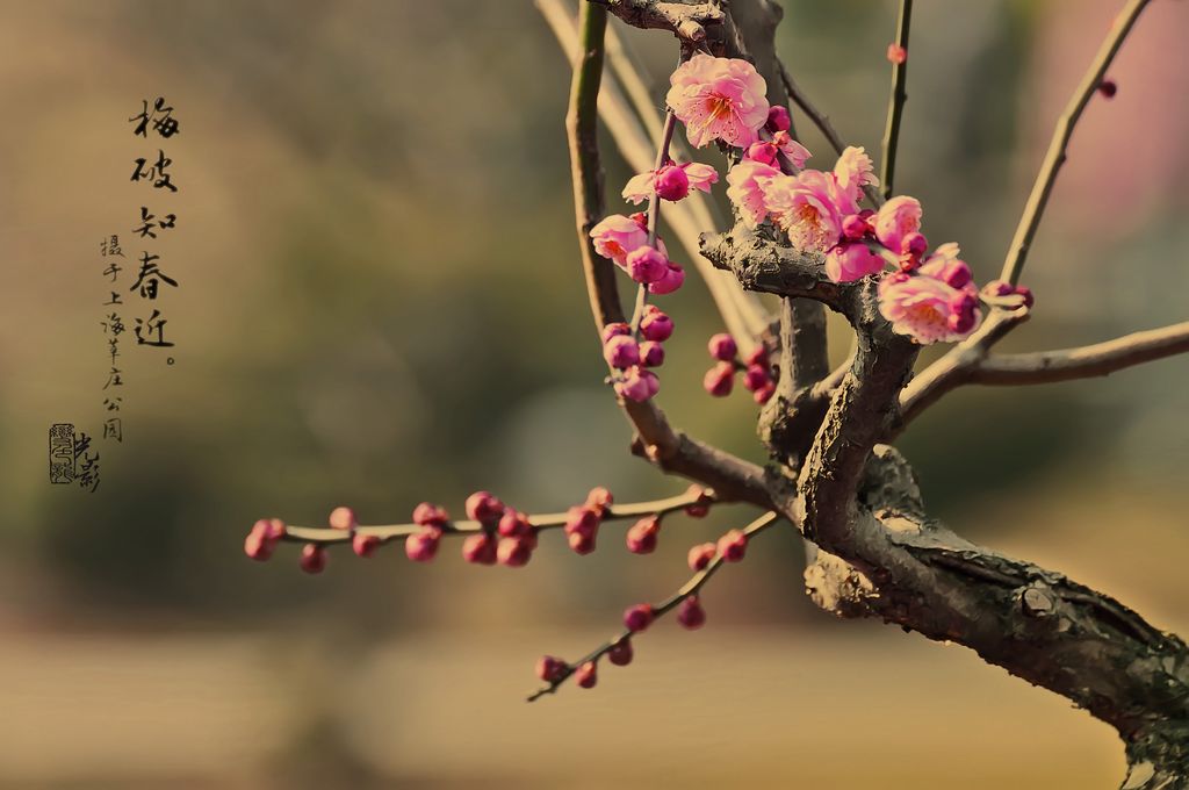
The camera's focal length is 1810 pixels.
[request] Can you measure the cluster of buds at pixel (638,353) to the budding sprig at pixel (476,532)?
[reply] About 3.8 inches.
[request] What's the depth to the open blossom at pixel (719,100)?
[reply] Close to 15.7 inches.
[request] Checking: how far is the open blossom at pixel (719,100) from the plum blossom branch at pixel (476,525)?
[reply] I'd say 6.3 inches.
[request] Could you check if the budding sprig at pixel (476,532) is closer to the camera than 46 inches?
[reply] Yes
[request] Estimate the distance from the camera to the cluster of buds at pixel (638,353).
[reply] Its depth is about 17.4 inches.
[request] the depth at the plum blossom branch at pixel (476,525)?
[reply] Roughly 20.0 inches.
